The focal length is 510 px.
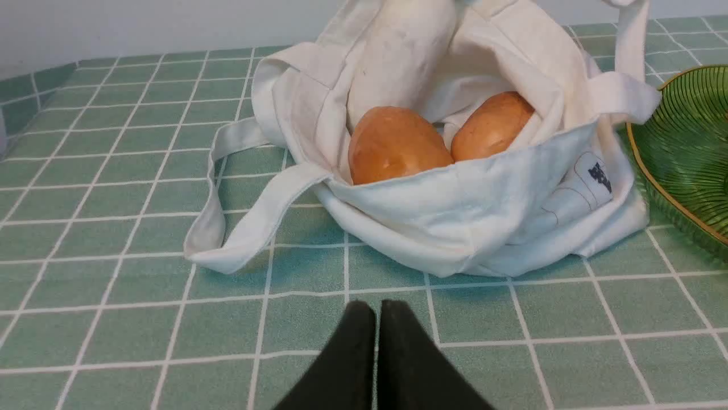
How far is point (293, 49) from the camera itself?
35.9 centimetres

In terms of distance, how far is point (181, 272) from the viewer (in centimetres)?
31.2

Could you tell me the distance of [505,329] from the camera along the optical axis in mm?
272

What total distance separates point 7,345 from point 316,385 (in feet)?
0.90

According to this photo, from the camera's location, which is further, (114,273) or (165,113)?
(165,113)

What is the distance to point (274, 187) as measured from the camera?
281 mm

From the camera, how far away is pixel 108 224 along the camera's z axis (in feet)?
1.14

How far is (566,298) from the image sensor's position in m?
0.28

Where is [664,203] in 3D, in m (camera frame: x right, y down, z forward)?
(0.169, -0.005, 0.293)

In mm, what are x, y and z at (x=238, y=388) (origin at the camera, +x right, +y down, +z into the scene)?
(-63, 87, 254)

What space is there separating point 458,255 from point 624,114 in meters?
0.11

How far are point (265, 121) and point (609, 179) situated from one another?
226mm

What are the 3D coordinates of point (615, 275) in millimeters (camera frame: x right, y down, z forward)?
(143, 37, 295)

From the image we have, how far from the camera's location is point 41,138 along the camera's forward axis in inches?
16.89

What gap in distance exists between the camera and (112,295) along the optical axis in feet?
0.99

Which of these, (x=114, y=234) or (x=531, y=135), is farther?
(x=114, y=234)

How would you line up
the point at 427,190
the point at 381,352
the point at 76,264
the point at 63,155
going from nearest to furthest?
the point at 381,352 < the point at 427,190 < the point at 76,264 < the point at 63,155

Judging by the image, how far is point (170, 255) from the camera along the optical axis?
0.32 meters

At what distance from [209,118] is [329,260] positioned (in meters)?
0.20

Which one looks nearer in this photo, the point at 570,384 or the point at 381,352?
the point at 381,352

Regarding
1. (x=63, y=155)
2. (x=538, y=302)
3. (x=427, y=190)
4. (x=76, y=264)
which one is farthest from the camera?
(x=63, y=155)

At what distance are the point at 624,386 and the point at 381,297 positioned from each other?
12.7 centimetres

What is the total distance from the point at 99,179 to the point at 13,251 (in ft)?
0.26
